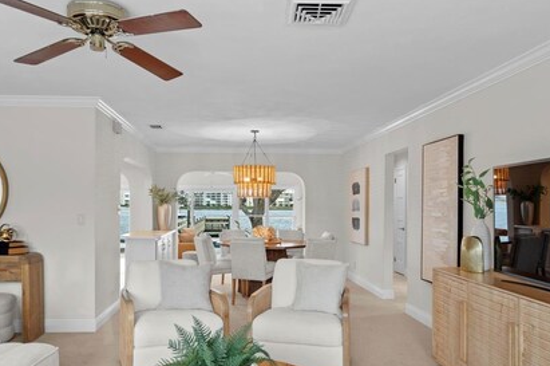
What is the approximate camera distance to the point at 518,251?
3207 mm

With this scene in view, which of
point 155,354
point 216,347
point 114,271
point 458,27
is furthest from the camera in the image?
point 114,271

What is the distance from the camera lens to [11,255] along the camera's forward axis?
4.54 metres

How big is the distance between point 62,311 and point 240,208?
5.04 m

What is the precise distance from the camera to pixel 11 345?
3026mm

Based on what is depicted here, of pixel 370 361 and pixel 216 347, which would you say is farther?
pixel 370 361

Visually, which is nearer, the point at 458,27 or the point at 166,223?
the point at 458,27

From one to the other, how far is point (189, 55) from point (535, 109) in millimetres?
2546

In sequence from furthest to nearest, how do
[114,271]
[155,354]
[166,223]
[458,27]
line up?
[166,223], [114,271], [155,354], [458,27]

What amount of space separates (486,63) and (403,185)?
5683 millimetres

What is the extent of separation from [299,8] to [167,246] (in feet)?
20.3

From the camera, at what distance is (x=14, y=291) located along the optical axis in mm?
4781

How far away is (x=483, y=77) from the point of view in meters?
3.90

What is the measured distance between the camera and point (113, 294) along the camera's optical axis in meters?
5.69

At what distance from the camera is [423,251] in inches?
210

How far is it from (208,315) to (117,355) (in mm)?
1068

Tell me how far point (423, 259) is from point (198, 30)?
379 cm

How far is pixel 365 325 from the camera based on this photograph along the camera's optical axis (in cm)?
531

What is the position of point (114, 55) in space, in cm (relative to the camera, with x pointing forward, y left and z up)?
(341, 123, 97)

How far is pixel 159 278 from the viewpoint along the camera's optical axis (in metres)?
4.01

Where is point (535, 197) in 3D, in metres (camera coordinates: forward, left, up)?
(3.03, -1.67, -0.09)

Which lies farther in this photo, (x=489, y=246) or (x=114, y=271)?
(x=114, y=271)

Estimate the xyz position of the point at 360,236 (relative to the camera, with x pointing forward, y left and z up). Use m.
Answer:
(7.90, -1.44, -0.90)
